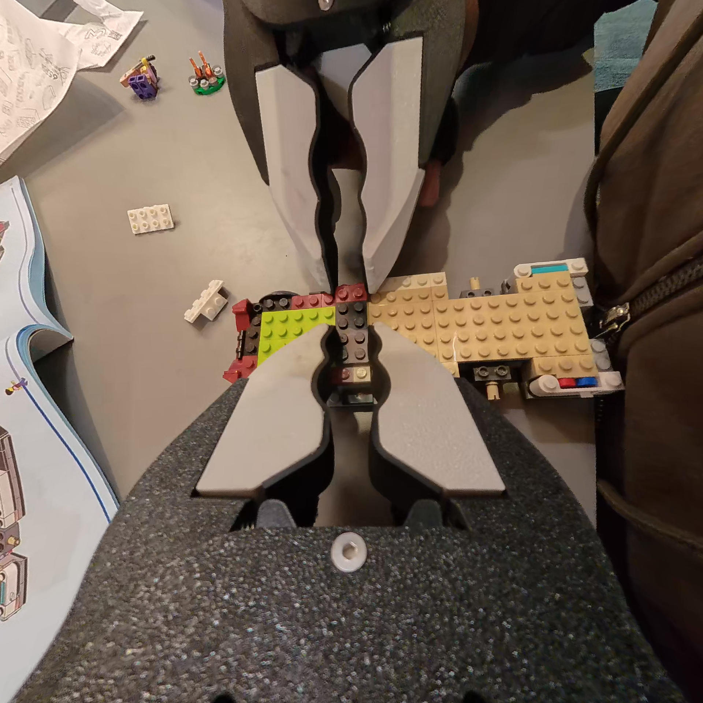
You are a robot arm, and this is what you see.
Query: Which one is less deep in the scene, the spot at (70, 208) or the spot at (578, 192)?
Result: That would be the spot at (578, 192).
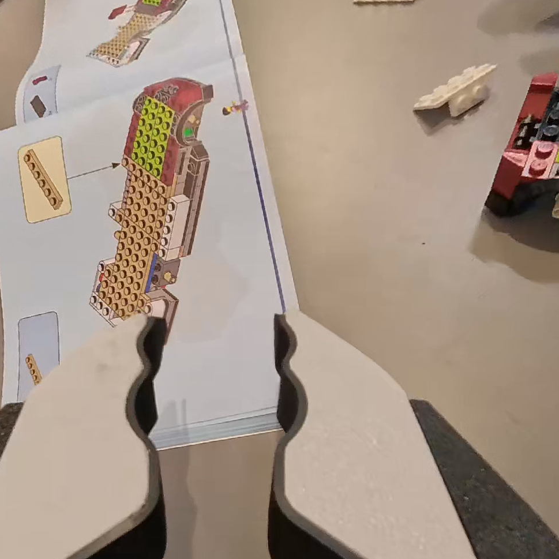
Query: Which one is less deep in the scene, the spot at (430, 325) or the spot at (495, 553)?
Result: That would be the spot at (495, 553).
